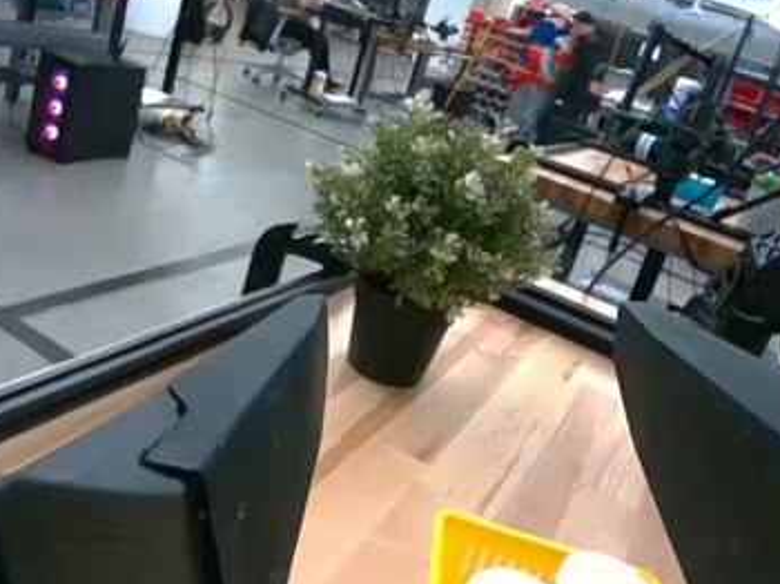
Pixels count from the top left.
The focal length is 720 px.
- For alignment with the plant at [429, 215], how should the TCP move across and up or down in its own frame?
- left by 0.004 m / down by 0.116 m
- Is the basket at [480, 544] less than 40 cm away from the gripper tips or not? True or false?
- true
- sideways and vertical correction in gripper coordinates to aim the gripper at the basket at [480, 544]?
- right by 0.019 m / down by 0.207 m
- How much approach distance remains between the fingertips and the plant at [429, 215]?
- about 0.374 m
